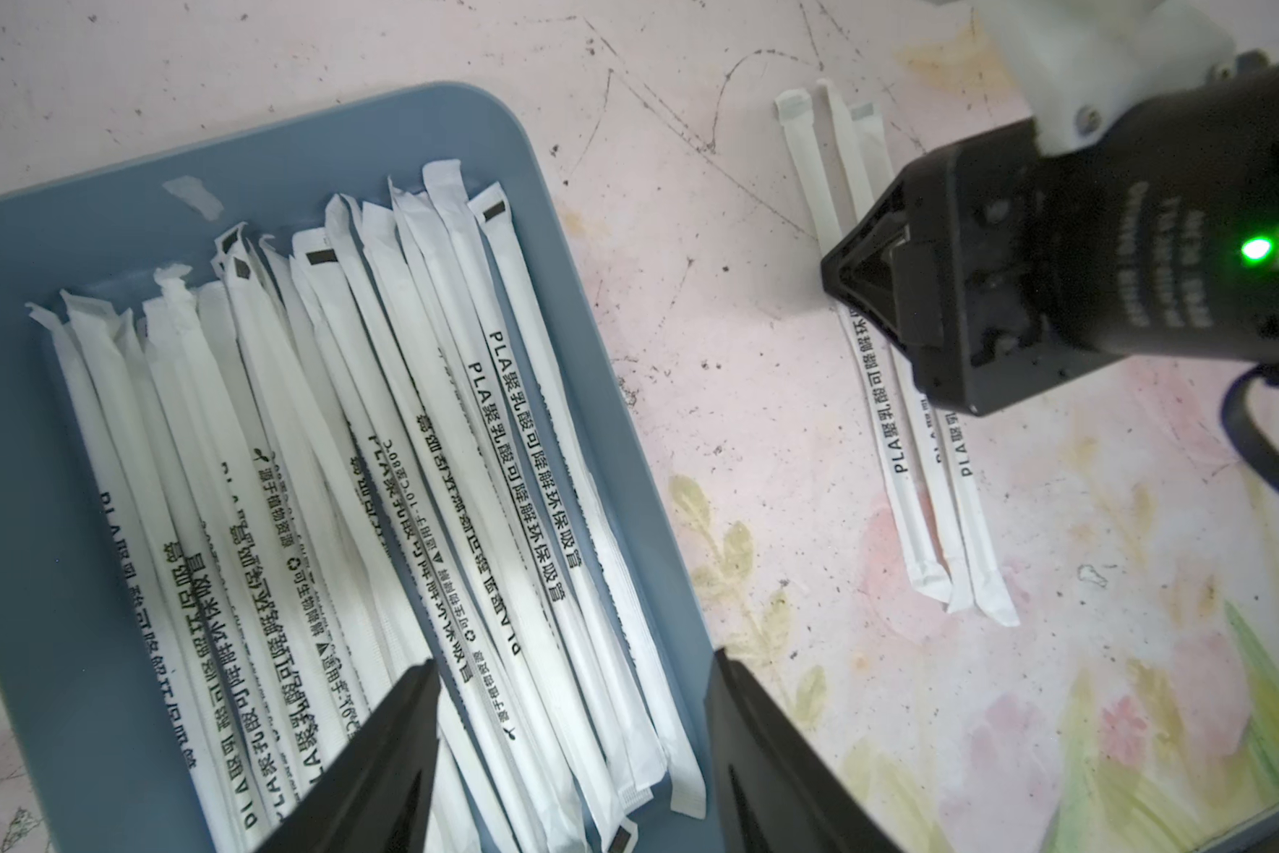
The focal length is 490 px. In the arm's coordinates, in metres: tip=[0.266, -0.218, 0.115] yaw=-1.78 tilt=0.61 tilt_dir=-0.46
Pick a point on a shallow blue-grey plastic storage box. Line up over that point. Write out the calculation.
Shallow blue-grey plastic storage box: at (86, 234)
Going straight down, the gripper lands at: (538, 597)
Offset right in the image ≈ -0.144 m
Offset up in the image ≈ 0.111 m
Image right, in the arm's axes = (cos(yaw), sin(yaw)) = (cos(-1.78), sin(-1.78)) = (-0.208, -0.978)
Image up, in the arm's axes = (-sin(yaw), cos(yaw)) = (0.978, -0.208)
Move = offset right * image right + offset up * image up = -0.144 * (-0.208, -0.978) + 0.111 * (0.978, -0.208) = (0.139, 0.118) m
Goal = tip + move = (0.266, -0.218) + (0.139, 0.118) = (0.405, -0.100) m
Length of the move = sqrt(0.139^2 + 0.118^2) = 0.182 m
Lined up already (within 0.02 m)? 0.182 >= 0.02, so no
